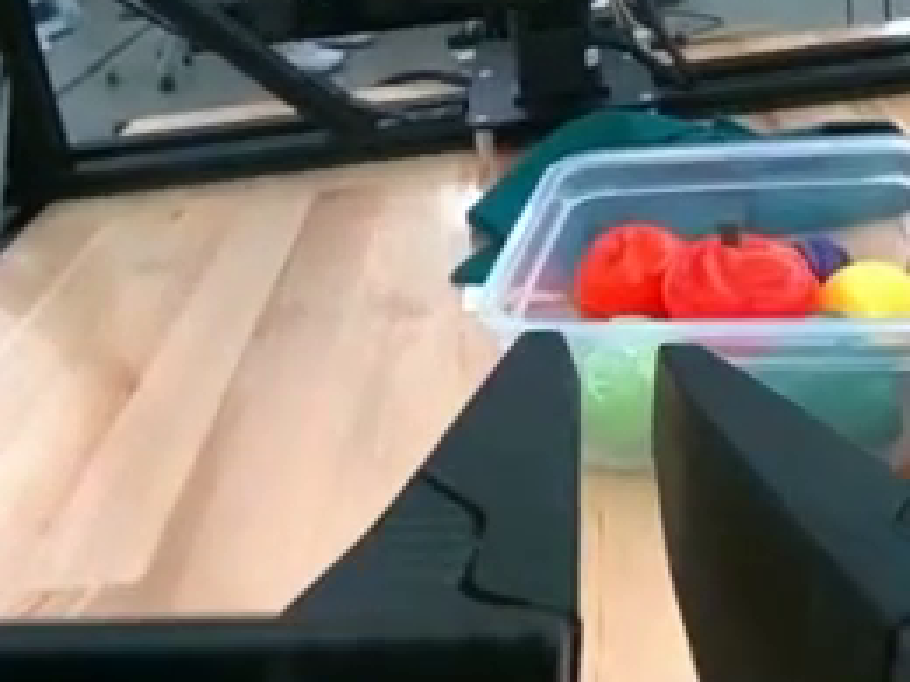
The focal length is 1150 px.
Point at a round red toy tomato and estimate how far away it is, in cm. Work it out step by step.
Pixel: (743, 278)
Edge pixels: (670, 274), (813, 274)
Span in pixels = 813 - 670 = 143 px
True span: about 5.3 cm
Distance from the camera = focal length * true span / span in pixels = 1150 * 5.3 / 143 = 42.6 cm
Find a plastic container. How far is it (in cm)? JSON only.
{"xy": [866, 190], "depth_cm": 49.5}
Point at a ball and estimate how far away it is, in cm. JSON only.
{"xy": [873, 292], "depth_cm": 42.0}
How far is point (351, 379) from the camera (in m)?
0.502
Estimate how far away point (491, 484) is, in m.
0.075
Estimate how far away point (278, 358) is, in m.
0.530
